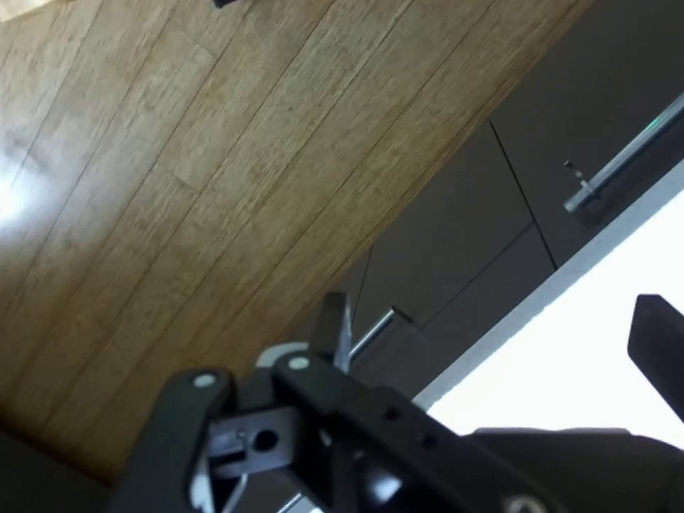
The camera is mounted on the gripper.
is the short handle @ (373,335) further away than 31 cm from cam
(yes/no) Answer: Yes
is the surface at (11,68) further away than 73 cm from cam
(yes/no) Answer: Yes
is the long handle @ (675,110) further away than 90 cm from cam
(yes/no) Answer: No
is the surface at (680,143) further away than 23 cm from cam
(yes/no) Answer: Yes
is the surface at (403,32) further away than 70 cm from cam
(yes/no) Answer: Yes
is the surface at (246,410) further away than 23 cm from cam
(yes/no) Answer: No
